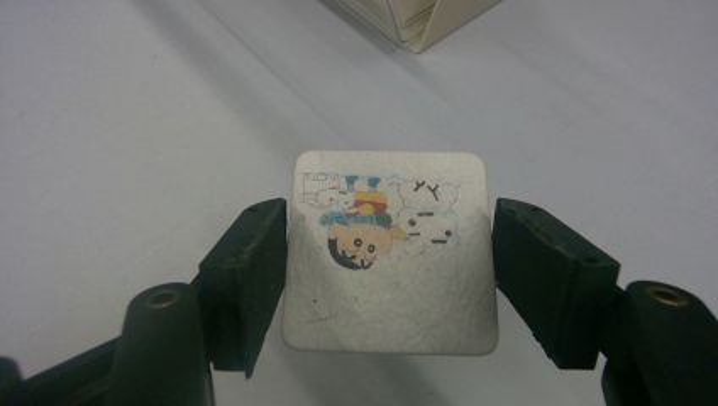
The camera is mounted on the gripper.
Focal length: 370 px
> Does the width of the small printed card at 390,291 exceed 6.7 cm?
No.
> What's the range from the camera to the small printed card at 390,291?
3.4 in.
